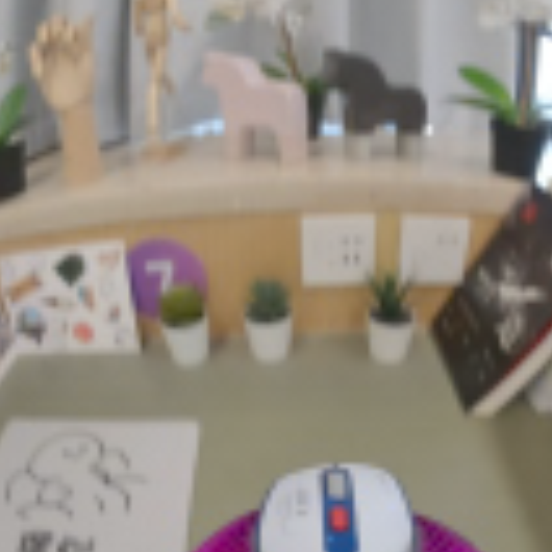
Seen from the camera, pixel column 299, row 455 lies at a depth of 16.6 inches.
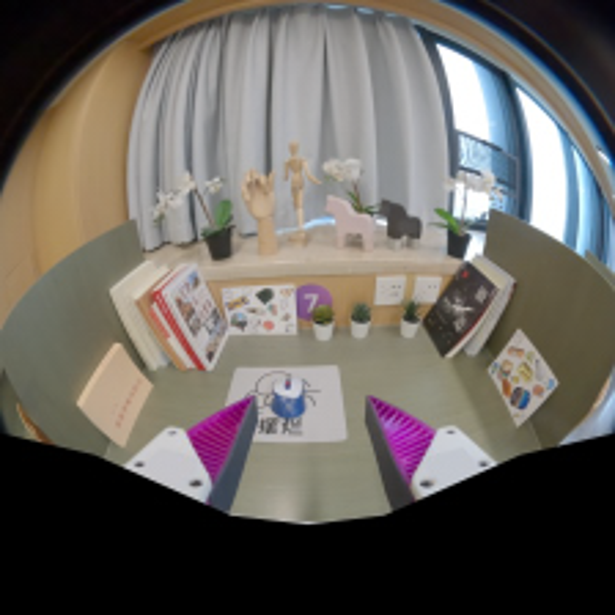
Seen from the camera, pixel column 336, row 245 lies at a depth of 28.5 inches.
